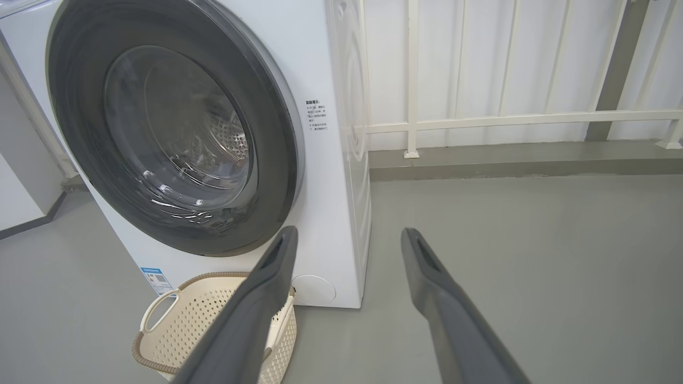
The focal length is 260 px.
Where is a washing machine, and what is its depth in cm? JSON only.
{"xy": [200, 94], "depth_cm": 43.8}
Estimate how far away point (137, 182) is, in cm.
51.9
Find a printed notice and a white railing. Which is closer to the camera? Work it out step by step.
Printed notice: pixel (155, 276), depth ~ 67.3 cm
White railing: pixel (413, 126), depth ~ 110.1 cm
Depths: 67.3 < 110.1
Answer: printed notice
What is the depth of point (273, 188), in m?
0.425
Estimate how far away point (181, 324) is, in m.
0.562
